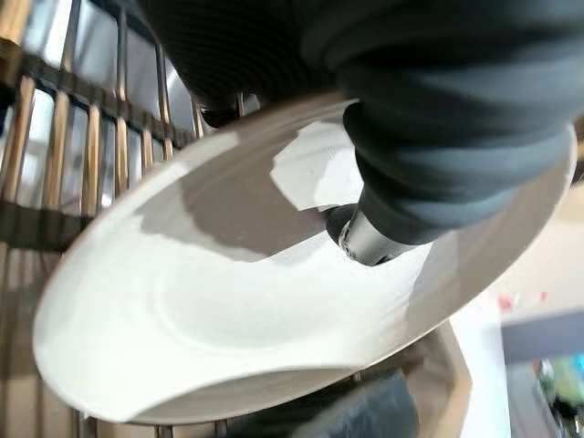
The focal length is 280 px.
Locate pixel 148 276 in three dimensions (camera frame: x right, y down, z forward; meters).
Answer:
(-0.060, 0.017, 0.117)

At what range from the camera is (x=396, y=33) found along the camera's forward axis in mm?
43

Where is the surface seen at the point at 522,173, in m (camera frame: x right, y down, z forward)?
(0.042, -0.011, 0.053)

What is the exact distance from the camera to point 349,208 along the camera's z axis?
0.444 ft

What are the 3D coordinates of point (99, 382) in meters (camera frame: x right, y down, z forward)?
(-0.079, 0.060, 0.115)

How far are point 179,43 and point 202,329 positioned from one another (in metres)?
0.13

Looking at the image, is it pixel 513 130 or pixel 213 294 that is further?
pixel 213 294

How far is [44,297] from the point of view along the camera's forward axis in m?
0.08

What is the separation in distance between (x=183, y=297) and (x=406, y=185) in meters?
0.12

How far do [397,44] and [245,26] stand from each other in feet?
0.11

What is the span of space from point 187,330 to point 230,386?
0.187 feet

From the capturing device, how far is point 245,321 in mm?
170

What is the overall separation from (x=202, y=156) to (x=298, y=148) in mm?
44

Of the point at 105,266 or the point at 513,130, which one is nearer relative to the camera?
the point at 513,130

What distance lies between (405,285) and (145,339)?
164mm

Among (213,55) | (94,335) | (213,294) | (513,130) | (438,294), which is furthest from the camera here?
(438,294)

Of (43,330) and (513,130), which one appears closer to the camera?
(513,130)

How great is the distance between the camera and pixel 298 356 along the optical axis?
200 millimetres

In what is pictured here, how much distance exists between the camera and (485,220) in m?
0.17

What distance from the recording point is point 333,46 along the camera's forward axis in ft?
0.17

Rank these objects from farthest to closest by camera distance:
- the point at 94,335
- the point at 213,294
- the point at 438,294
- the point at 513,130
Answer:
1. the point at 438,294
2. the point at 213,294
3. the point at 94,335
4. the point at 513,130

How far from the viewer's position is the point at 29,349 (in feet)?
0.38

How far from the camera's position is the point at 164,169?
0.07 meters
